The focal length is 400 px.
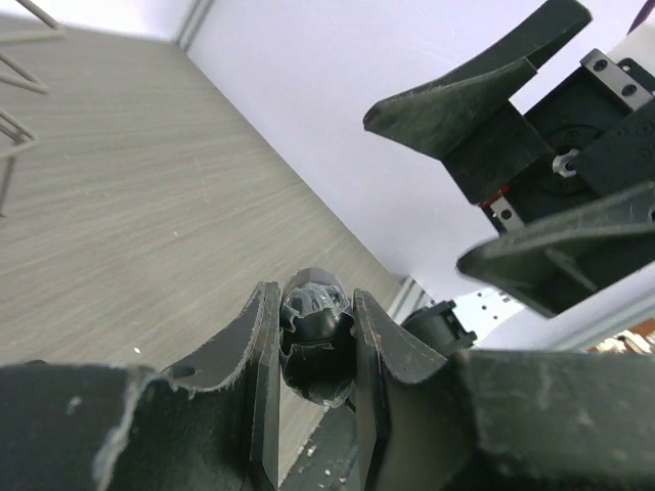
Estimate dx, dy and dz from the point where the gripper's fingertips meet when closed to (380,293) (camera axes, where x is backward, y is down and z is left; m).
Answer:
(-0.592, 0.065, -0.099)

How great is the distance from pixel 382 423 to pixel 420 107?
0.16 m

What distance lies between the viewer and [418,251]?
82.6 centimetres

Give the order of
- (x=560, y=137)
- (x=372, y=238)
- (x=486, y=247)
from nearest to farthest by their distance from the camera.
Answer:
(x=486, y=247)
(x=560, y=137)
(x=372, y=238)

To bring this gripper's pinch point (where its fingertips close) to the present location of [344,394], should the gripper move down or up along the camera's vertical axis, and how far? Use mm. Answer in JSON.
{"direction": "down", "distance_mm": 27}

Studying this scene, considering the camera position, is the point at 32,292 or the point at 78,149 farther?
the point at 78,149

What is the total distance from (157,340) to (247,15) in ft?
2.30

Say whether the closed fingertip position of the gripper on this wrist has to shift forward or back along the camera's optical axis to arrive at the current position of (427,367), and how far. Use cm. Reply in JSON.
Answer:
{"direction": "back", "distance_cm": 7.4}

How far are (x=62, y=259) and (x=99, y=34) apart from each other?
1.646 ft

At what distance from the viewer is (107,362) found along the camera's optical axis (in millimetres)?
356

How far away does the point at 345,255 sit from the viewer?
0.75 metres

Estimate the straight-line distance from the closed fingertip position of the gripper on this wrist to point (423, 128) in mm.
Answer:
113

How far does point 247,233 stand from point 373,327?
0.52m

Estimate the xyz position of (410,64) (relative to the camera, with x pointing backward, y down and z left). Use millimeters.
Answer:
(-719, -329, -148)

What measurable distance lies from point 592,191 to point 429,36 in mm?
603

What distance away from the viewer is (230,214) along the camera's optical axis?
1.982ft

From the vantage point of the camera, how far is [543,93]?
0.66m

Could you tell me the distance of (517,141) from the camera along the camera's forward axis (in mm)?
216

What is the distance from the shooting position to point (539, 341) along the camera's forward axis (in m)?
0.80

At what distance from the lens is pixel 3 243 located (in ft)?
1.19

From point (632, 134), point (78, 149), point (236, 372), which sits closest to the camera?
point (236, 372)

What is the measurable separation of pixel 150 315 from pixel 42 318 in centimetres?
9.5

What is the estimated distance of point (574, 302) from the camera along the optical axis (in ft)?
0.60

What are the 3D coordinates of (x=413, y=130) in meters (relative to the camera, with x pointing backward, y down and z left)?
(-0.206, -0.060, -0.044)

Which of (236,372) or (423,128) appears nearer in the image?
(236,372)

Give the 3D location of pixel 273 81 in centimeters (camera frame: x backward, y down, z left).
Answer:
(-83.0, -34.5, 11.3)
